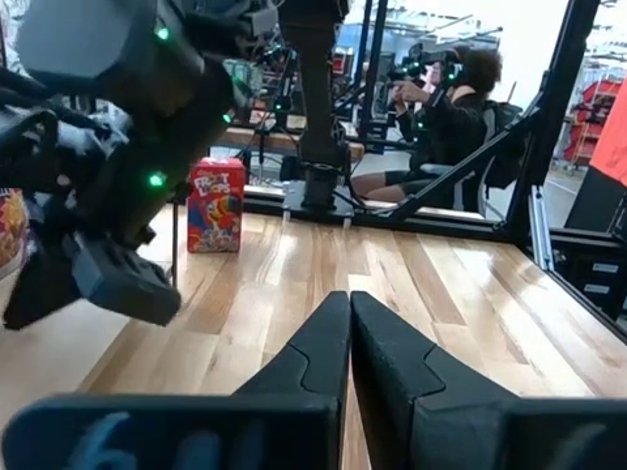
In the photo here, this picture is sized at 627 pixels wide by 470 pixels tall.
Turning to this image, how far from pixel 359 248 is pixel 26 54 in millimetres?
529

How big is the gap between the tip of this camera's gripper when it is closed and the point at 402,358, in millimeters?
40

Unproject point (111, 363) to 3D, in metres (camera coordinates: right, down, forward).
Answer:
(-0.169, 0.108, 0.351)

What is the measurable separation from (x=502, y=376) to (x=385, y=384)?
0.380 meters

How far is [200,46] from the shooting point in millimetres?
241

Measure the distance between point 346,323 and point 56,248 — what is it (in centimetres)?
24.3

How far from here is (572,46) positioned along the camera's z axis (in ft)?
2.155

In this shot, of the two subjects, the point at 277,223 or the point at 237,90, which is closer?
the point at 237,90

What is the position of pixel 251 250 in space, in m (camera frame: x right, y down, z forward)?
(-0.090, 0.022, 0.612)

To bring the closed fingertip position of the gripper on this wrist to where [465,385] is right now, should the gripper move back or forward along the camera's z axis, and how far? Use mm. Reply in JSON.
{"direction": "back", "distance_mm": 49}

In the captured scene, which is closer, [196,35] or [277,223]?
[196,35]

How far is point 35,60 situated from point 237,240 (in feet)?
1.364

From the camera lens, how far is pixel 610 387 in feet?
1.303

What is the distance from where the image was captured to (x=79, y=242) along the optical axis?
9.55 inches

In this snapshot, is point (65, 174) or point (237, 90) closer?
point (65, 174)

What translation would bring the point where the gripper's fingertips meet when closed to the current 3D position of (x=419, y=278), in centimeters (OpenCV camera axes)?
(13.6, 4.0, 47.4)

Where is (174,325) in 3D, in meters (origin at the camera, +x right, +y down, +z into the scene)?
(-0.137, 0.089, 0.416)

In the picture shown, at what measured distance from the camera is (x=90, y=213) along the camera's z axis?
0.249m

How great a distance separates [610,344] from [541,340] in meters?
0.084

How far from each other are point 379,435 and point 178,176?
221 mm

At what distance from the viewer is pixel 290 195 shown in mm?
809

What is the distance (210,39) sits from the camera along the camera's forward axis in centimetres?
24.3

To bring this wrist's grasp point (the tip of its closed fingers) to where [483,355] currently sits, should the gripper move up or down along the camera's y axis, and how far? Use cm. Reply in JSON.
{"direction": "down", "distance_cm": 10.2}

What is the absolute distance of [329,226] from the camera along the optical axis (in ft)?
2.440

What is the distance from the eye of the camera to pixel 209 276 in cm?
52.3

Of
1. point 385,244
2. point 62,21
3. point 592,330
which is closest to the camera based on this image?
point 62,21

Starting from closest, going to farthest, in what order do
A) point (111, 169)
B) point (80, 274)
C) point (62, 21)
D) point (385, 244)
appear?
point (62, 21) < point (80, 274) < point (111, 169) < point (385, 244)
